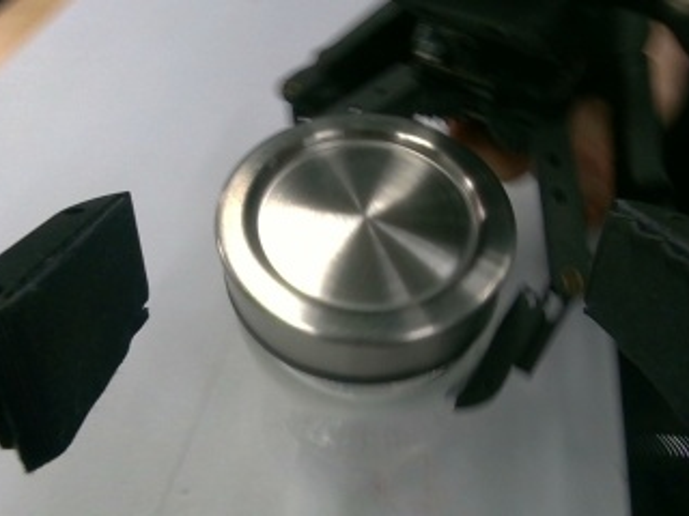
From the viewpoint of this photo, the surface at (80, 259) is 0.07 m away.
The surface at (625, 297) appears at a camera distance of 0.08 m.
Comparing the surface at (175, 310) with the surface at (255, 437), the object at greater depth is the surface at (175, 310).
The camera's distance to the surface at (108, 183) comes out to 0.32 m.
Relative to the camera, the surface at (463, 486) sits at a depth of 0.21 m.
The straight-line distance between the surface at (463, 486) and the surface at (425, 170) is 0.16 m.
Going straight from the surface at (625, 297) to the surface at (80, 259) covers 0.09 m.
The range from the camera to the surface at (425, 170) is 0.13 m.
